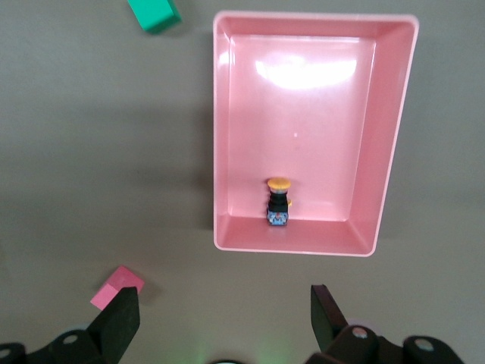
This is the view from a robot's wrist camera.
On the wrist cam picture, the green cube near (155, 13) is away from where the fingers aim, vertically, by 26 cm up.
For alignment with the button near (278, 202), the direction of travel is right.
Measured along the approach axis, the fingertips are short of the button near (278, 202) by 33 cm.
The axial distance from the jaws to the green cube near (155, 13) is 26 cm.
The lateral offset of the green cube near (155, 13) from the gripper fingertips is 11 cm to the left.
